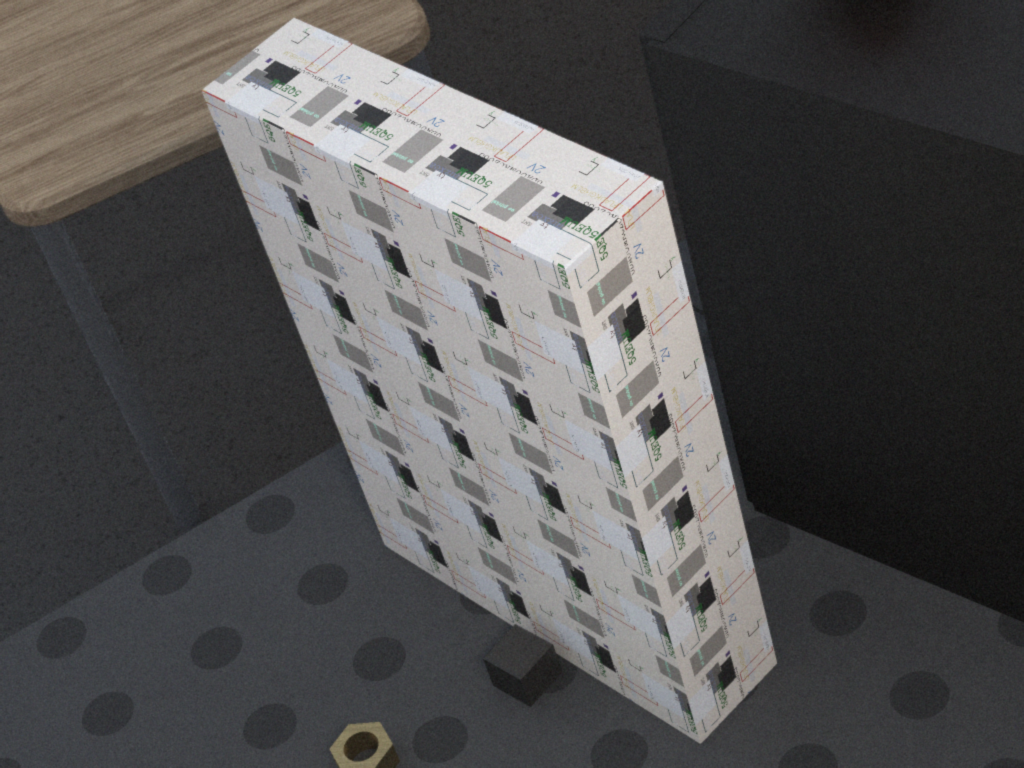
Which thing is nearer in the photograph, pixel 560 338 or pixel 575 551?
pixel 560 338

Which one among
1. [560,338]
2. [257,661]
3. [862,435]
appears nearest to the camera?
[560,338]

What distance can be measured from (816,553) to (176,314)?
174.3 cm

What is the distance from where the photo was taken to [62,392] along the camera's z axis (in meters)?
2.714

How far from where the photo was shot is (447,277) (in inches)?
36.30

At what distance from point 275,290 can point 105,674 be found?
5.309 feet

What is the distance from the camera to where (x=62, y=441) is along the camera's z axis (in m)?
2.657

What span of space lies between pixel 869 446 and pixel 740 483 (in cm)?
12.4

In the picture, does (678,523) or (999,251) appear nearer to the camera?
(999,251)

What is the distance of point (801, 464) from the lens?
1082 mm

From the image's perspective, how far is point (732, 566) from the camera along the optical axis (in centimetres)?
101.0

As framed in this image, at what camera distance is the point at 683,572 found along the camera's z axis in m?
0.984

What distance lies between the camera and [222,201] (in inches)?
113.80

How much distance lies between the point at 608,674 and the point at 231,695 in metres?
0.185

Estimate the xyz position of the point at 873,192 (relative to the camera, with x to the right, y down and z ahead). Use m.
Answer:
(0.138, -0.073, 0.916)

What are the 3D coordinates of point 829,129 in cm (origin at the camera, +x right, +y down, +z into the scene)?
(12.0, -9.6, 90.6)

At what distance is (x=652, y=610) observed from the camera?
991 millimetres
